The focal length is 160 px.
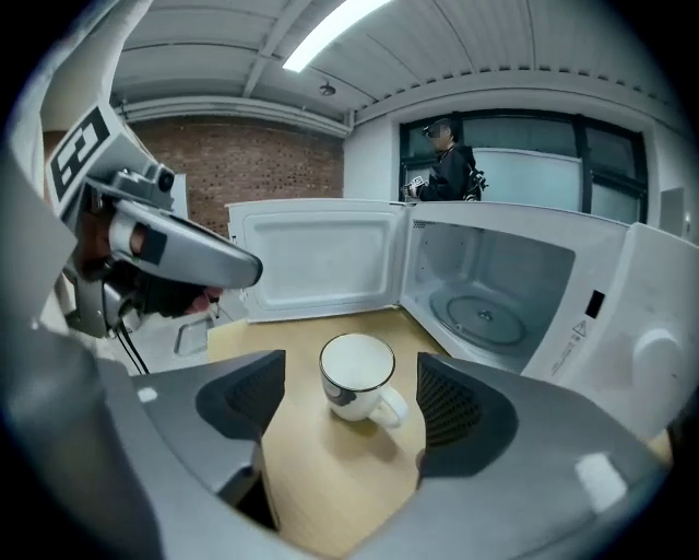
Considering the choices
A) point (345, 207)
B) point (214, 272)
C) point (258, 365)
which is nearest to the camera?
point (258, 365)

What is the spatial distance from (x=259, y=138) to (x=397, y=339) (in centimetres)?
307.1

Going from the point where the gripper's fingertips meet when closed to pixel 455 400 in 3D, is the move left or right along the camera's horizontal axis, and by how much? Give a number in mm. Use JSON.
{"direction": "right", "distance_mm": 48}

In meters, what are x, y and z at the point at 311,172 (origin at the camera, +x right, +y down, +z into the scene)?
(-0.707, -1.901, 2.680)

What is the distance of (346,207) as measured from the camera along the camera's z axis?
0.29 m

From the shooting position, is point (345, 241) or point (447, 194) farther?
point (447, 194)

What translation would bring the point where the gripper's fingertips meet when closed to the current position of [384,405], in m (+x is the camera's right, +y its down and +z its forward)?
(0.040, 0.070, 0.025)

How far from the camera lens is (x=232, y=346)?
26.9 centimetres

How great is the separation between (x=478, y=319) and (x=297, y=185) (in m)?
3.09

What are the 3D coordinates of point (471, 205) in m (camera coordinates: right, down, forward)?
(0.162, -0.096, 0.182)

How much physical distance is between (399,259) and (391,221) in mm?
86

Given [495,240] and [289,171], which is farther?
[289,171]

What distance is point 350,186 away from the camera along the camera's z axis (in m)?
3.09

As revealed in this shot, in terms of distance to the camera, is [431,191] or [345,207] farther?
[431,191]

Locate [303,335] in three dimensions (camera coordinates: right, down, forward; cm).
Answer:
(-9.5, 11.8, 31.2)

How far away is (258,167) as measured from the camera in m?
2.04

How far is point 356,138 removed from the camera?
266.2 cm

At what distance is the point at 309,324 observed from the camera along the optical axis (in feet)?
1.13

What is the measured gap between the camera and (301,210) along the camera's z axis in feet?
0.91

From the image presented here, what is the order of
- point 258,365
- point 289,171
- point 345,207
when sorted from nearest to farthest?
point 258,365
point 345,207
point 289,171

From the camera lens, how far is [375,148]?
2.44 meters

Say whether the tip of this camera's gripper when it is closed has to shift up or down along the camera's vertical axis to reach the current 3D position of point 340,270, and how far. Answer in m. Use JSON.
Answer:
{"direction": "up", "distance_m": 0.065}

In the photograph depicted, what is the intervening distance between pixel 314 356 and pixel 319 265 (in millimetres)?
173

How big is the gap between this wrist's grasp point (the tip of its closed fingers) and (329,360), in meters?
0.06

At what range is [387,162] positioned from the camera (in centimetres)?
235.7

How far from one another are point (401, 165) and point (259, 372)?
3175 millimetres

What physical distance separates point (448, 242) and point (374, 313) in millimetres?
265
